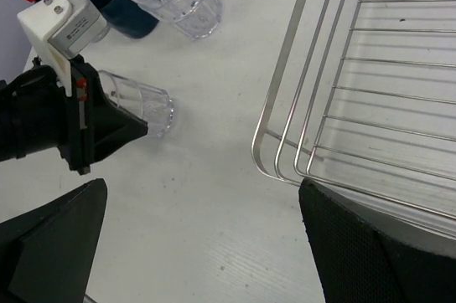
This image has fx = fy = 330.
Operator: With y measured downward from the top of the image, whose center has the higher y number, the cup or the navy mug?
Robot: the cup
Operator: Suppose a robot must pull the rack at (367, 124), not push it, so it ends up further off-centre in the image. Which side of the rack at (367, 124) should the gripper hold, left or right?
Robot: right
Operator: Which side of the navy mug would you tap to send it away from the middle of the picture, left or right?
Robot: right
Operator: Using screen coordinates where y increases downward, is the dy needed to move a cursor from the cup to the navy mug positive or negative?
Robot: negative
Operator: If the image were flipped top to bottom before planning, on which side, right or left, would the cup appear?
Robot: left
